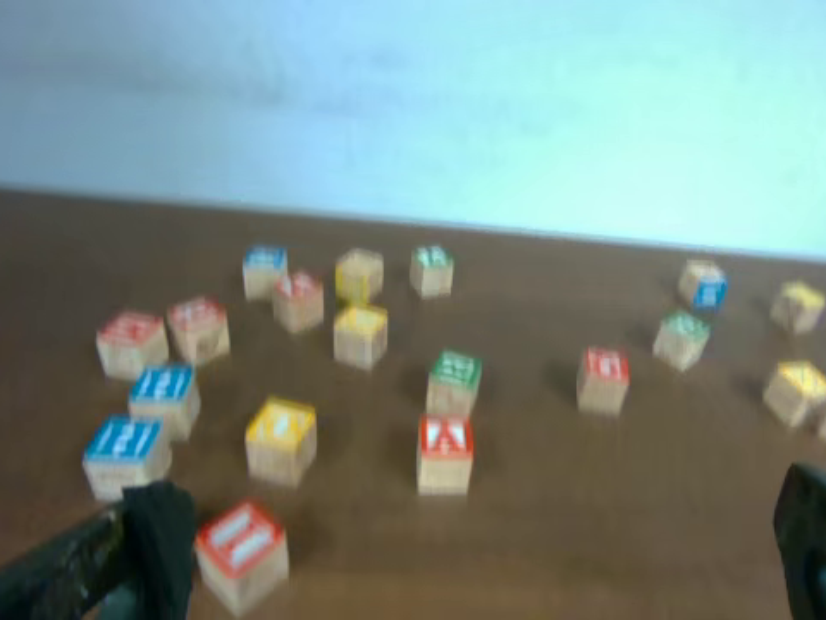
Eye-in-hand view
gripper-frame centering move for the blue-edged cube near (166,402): 17.3 centimetres left, 11.6 centimetres down
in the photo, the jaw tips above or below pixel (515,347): below
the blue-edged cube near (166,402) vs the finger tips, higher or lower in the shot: higher
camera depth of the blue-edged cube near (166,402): 32.0 centimetres
